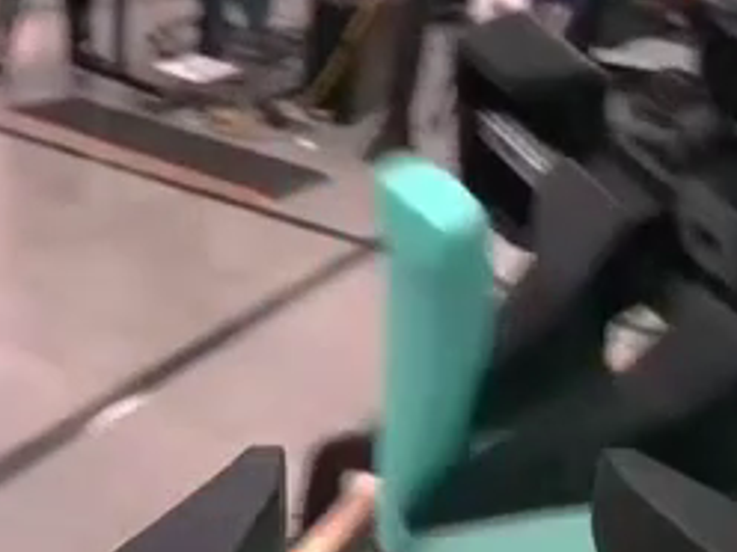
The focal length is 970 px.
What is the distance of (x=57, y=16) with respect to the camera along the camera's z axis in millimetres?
5057

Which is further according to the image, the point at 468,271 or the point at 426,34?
the point at 426,34

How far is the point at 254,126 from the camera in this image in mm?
4194

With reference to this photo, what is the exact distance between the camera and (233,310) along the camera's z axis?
2637 mm

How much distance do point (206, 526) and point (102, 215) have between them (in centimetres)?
315.5

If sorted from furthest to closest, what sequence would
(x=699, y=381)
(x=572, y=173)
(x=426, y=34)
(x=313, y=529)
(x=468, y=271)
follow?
(x=426, y=34) > (x=313, y=529) > (x=572, y=173) > (x=699, y=381) > (x=468, y=271)

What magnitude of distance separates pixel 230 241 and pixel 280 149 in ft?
3.286

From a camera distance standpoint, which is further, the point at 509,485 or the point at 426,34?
the point at 426,34

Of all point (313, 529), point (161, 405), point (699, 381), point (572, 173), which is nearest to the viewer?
point (699, 381)

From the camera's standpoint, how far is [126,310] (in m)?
2.565

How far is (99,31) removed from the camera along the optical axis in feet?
14.847

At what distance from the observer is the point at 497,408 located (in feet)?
0.689

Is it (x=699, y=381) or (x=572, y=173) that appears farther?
(x=572, y=173)

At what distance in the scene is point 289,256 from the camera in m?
3.003

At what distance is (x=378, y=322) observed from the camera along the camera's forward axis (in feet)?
8.719

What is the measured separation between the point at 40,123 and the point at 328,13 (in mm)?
1349

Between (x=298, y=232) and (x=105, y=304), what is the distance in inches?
31.97

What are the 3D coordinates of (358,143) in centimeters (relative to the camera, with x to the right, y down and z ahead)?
(-4.7, -56.2, 417.0)

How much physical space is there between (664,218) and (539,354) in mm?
42

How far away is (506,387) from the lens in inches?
8.18

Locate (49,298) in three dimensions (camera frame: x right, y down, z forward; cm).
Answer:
(-85.5, 6.1, 256.7)

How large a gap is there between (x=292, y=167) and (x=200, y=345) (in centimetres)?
148.3

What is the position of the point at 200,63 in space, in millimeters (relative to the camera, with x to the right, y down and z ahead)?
(-766, -962, 4428)
